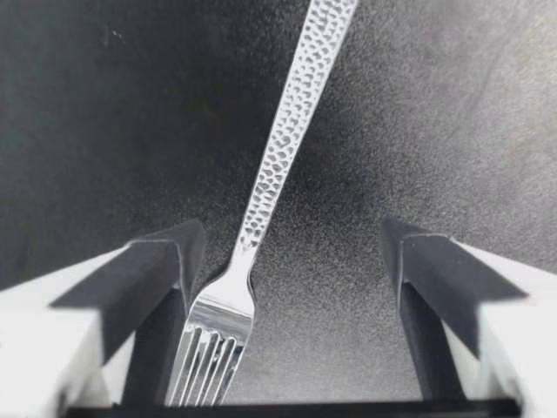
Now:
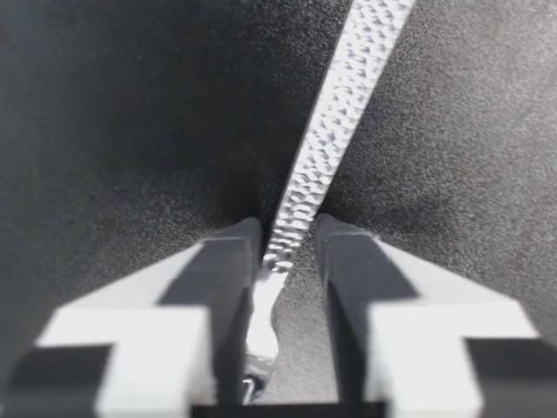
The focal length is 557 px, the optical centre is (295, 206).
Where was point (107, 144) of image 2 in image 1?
[140, 157]
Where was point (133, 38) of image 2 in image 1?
[161, 78]
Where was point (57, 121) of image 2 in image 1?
[103, 139]
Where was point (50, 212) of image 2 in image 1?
[95, 210]
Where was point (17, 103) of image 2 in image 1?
[73, 126]
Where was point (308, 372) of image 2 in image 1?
[295, 337]
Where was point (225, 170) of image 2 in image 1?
[229, 175]
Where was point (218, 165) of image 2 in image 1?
[224, 172]
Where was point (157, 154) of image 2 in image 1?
[178, 164]
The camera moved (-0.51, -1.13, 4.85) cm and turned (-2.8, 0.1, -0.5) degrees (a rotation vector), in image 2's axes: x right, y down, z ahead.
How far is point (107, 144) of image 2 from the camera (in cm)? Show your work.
Match in image 1: (140, 157)
Lens distortion: small
With the camera's turn undone = (140, 157) rotated by (2.8, -0.1, 0.5) degrees = (139, 128)
Parallax in x = 139 - 107 = 32 px
Pixels from centre = 139 - 295 = -156 px
Depth = (focal length * move right - pixels from centre * move ahead) / parallax = (557 * (-0.51) - (-156) * 4.85) / 32 = (-284.07 - (-756.6)) / 32 = 472.53 / 32 = 14.8 cm
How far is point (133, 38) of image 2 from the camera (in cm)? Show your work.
Match in image 1: (161, 78)
Lens distortion: small
With the camera's turn undone = (161, 78) rotated by (2.8, -0.1, 0.5) degrees = (160, 48)
Parallax in x = 160 - 133 = 27 px
Pixels from centre = 160 - 295 = -135 px
Depth = (focal length * move right - pixels from centre * move ahead) / parallax = (557 * (-0.51) - (-135) * 4.85) / 27 = (-284.07 - (-654.75)) / 27 = 370.68 / 27 = 13.7 cm
